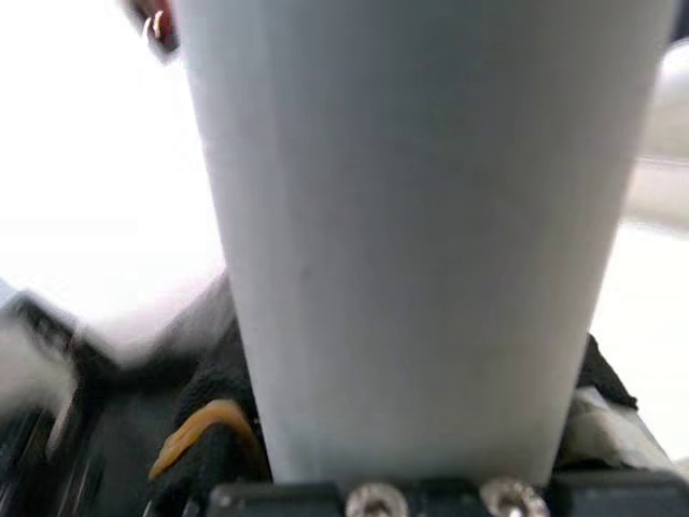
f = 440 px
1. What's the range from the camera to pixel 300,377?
Roughly 6.5 centimetres.
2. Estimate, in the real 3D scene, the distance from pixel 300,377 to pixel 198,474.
Around 2.3 centimetres.
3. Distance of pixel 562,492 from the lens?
Depth: 5.6 centimetres.
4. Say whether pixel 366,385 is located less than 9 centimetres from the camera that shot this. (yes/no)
Yes
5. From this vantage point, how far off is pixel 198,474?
Looks like 6.8 centimetres.
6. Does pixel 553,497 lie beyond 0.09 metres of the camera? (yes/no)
No
